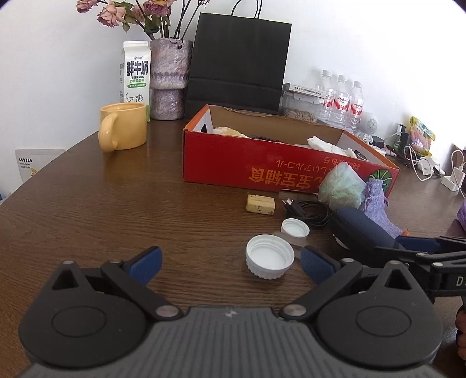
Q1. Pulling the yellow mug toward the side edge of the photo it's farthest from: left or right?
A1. right

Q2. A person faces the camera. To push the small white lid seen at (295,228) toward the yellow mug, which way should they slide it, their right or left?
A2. right

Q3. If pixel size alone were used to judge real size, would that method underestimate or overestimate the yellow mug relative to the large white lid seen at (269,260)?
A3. underestimate

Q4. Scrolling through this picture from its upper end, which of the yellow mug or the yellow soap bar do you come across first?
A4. the yellow mug

